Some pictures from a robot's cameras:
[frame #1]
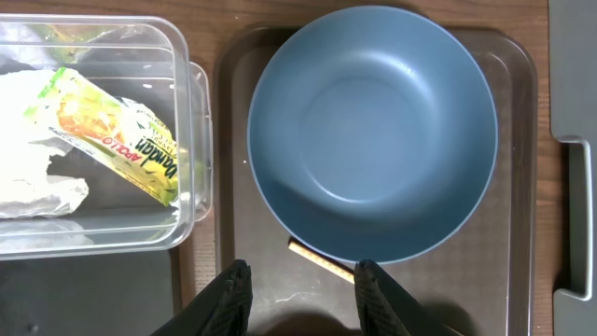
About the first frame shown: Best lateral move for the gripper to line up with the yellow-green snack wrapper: left.
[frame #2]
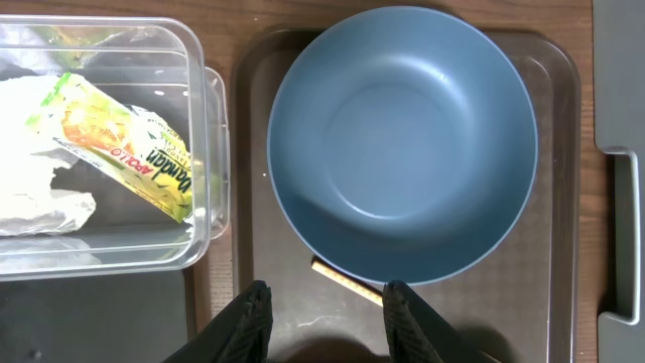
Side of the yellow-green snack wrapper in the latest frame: left.
